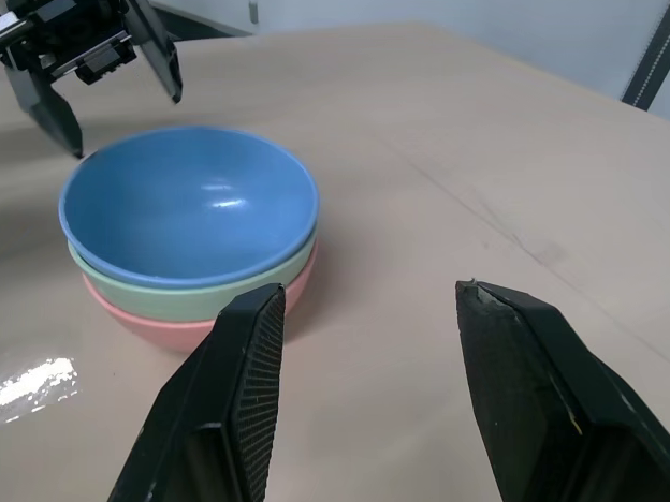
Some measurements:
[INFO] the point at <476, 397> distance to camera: 89 mm
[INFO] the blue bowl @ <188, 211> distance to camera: 286 mm
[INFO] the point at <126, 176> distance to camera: 264 mm
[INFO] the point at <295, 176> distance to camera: 265 mm
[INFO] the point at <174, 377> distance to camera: 66 mm
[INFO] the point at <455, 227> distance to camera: 366 mm
